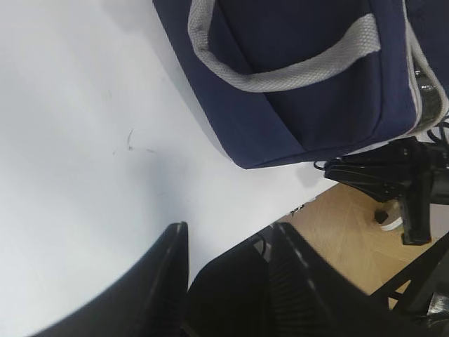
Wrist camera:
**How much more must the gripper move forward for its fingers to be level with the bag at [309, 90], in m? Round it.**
0.15 m

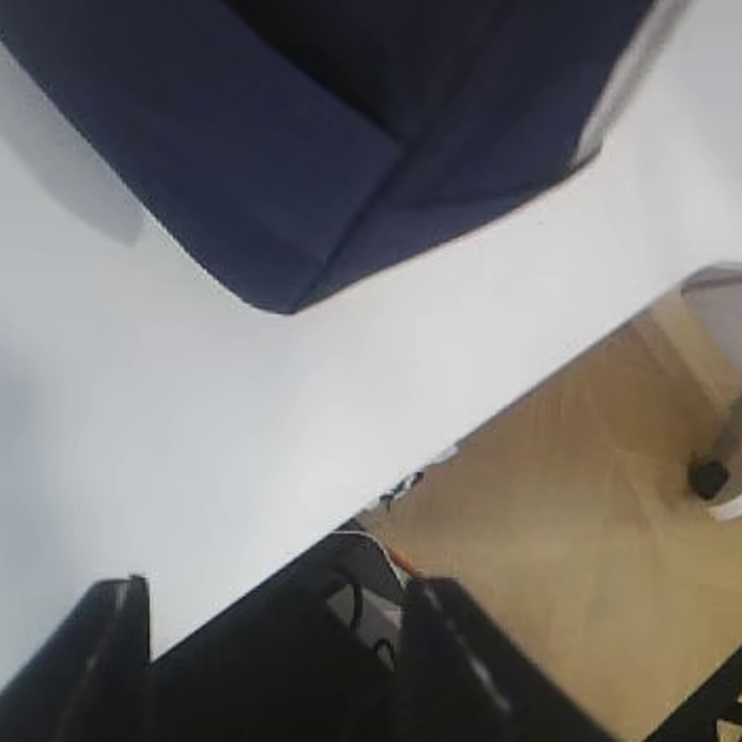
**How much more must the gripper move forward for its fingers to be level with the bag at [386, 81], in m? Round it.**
0.12 m

